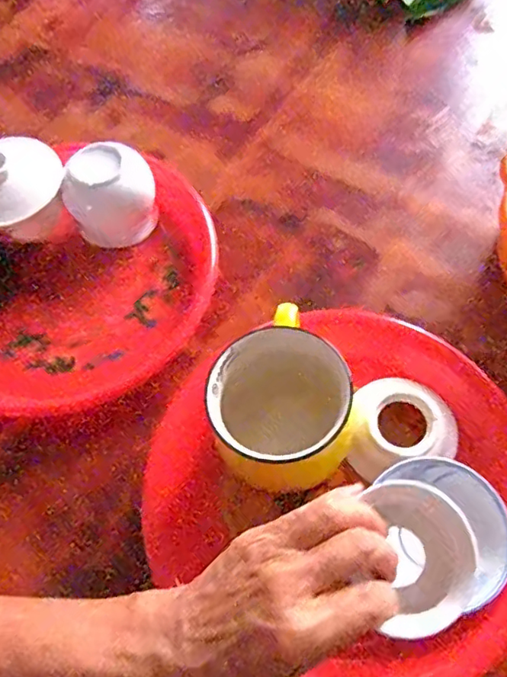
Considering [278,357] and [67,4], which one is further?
[67,4]

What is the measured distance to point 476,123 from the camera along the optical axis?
1.754ft

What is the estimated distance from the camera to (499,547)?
0.338 meters

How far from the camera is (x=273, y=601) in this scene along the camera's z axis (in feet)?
0.827

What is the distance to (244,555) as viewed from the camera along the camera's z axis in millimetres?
277

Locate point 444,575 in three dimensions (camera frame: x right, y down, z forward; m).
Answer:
(0.103, 0.128, 0.291)

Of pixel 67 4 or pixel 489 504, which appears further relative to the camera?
pixel 67 4

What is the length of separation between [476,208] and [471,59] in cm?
19.7

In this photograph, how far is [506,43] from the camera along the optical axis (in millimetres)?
584

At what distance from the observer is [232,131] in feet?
1.822

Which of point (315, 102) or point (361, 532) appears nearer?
point (361, 532)

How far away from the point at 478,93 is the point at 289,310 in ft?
1.119

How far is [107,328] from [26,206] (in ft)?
0.367

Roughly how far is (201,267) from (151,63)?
293mm

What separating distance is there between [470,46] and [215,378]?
47.7 cm

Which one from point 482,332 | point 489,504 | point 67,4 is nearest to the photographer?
point 489,504

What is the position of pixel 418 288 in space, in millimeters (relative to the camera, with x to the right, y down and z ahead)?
(138, -41, 458)

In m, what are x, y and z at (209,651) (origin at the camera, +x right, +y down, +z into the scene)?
(-0.020, 0.144, 0.255)

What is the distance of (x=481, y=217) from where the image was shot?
483mm

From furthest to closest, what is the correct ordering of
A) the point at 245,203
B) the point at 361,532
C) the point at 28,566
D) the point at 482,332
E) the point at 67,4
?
1. the point at 67,4
2. the point at 245,203
3. the point at 482,332
4. the point at 28,566
5. the point at 361,532

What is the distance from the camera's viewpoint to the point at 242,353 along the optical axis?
0.364 meters

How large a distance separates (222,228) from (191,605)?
31.2 centimetres

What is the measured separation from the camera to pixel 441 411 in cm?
38.8
